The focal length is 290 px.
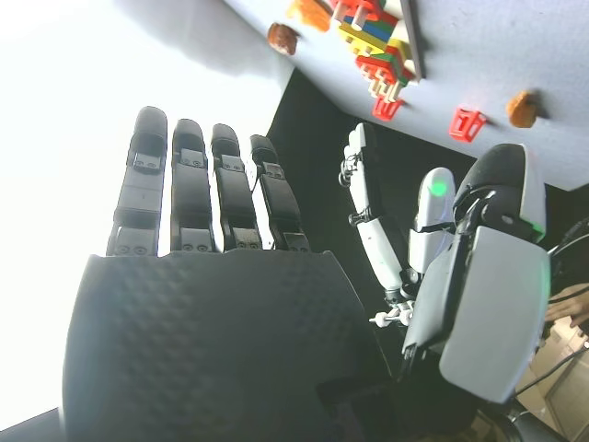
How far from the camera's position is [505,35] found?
0.827ft

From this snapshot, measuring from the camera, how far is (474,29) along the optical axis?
0.859 feet

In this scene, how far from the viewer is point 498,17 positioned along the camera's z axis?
237mm

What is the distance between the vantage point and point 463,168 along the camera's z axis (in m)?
0.740

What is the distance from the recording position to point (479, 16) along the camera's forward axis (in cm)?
24.4
